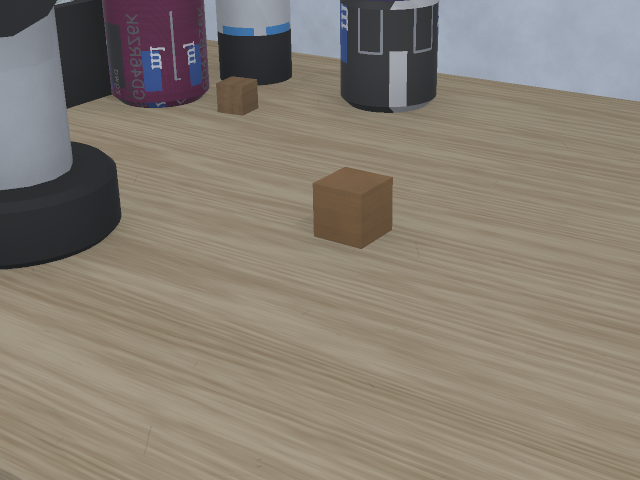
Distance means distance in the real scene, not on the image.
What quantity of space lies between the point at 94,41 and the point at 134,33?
5.3 cm

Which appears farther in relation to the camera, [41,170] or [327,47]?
[327,47]

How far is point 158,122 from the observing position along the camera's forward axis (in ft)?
2.349

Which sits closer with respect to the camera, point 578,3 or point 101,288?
point 101,288

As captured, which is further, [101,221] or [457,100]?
[457,100]

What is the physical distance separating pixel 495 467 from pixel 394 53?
419 millimetres

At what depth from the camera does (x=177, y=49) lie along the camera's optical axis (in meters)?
0.732

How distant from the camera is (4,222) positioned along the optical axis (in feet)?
1.574

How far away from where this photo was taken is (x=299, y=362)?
1.334 ft

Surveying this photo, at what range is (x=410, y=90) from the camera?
0.717 meters

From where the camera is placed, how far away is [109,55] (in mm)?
749

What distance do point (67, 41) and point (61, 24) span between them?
14mm

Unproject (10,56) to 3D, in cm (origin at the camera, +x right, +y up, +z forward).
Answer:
(-14.7, 8.7, 47.3)

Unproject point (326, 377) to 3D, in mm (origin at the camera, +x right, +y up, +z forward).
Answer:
(3, -55, 396)

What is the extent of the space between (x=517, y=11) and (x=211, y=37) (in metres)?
0.380

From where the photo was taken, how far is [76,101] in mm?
759

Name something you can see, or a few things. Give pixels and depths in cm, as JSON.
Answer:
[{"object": "block", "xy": [352, 207], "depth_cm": 50.2}]

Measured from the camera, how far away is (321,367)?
403 millimetres
